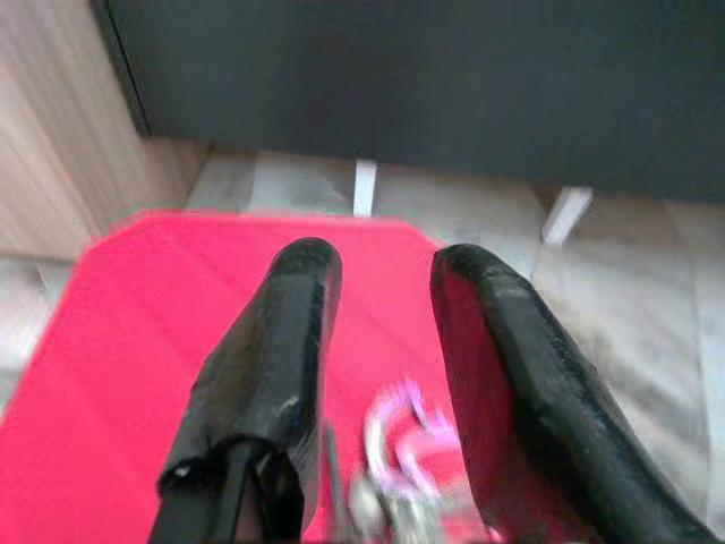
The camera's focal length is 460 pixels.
The keys near (400, 472) further away than the point at (59, 43)? Write 1 for yes and 0 for no.
Answer:
0
For this image, determine the depth of the point at (402, 382).
Answer:
23.1 cm.
Find the distance between the point at (107, 434) and the camera.
Answer:
Its depth is about 20.6 cm.
distance the point at (402, 382) and the keys near (400, 472)
Answer:
Looks like 4.4 cm.
How much depth separates the point at (161, 130) from the point at (657, 319)?
Answer:
About 14.6 cm further away.
Need the farther of the point at (95, 203) and the point at (329, 181) from the camera.
Answer:
The point at (329, 181) is further.
How far is the point at (95, 203) away from the point at (59, 43)?
Answer:
About 18.0 cm apart.
What's the straight distance from the point at (107, 434) over to the point at (161, 130)?
Answer:
It's about 51.8 cm.
